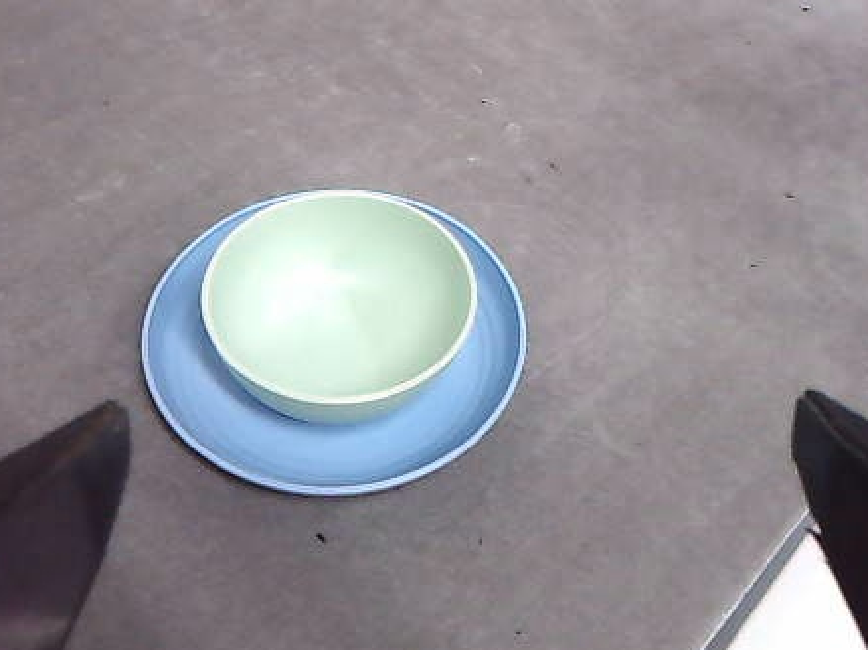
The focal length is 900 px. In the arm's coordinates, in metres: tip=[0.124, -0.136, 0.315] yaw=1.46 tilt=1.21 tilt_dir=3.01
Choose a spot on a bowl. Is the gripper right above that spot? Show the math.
Bowl: pixel (335, 301)
Spot straight below the gripper: below the picture
Gap right in the picture ≈ -0.059 m
Gap up in the picture ≈ 0.278 m
Picture right, in the arm's axes = (cos(yaw), sin(yaw)) = (cos(1.46), sin(1.46)) = (0.111, 0.994)
Picture up, in the arm's axes = (-sin(yaw), cos(yaw)) = (-0.994, 0.111)
Move = gap right × picture right + gap up × picture up = -0.059 × (0.111, 0.994) + 0.278 × (-0.994, 0.111) = (-0.283, -0.028) m
Target = tip + move = (0.124, -0.136) + (-0.283, -0.028) = (-0.159, -0.164) m
Length of the move = √((-0.283)² + (-0.028)²) = 0.284 m
Lined up (within 0.02 m)? 0.284 ≥ 0.02, so no
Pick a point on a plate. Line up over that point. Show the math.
Plate: pixel (483, 376)
Spot straight below the gripper: below the picture
Gap right in the picture ≈ 0.026 m
Gap up in the picture ≈ 0.229 m
Picture right, in the arm's axes = (cos(yaw), sin(yaw)) = (cos(1.46), sin(1.46)) = (0.111, 0.994)
Picture up, in the arm's axes = (-sin(yaw), cos(yaw)) = (-0.994, 0.111)
Move = gap right × picture right + gap up × picture up = 0.026 × (0.111, 0.994) + 0.229 × (-0.994, 0.111) = (-0.225, 0.051) m
Target = tip + move = (0.124, -0.136) + (-0.225, 0.051) = (-0.101, -0.085) m
Length of the move = √((-0.225)² + 0.051²) = 0.231 m
Lined up already (within 0.02 m)? 0.231 ≥ 0.02, so no
